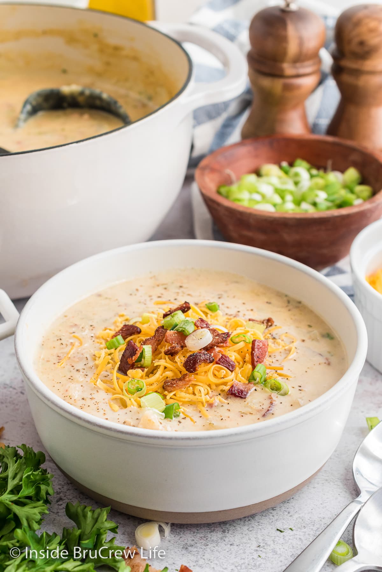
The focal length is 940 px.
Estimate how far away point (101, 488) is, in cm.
44.1
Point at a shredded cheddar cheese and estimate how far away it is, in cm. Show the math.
Pixel: (176, 362)
Edges: (66, 357), (295, 348)
Size in pixels = sqrt((295 - 66)^2 + (357 - 348)^2) = 229 px
Real size: about 11.4 cm
Distance = focal length * real size / size in pixels = 940 * 11.4 / 229 = 46.8 cm
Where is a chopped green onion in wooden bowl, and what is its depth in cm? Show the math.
Pixel: (298, 188)
Edges: (217, 190), (371, 187)
Size in pixels = sqrt((371 - 217)^2 + (190 - 187)^2) = 154 px
Real size: about 10.3 cm
Distance = focal length * real size / size in pixels = 940 * 10.3 / 154 = 62.9 cm
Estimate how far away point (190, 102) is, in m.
0.579
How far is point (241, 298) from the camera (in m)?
0.536
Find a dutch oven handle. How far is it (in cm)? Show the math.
Pixel: (221, 54)
Edges: (187, 24), (229, 98)
Size in pixels = sqrt((229 - 187)^2 + (98 - 24)^2) = 85 px
Real size: about 5.5 cm
Distance = focal length * real size / size in pixels = 940 * 5.5 / 85 = 60.8 cm
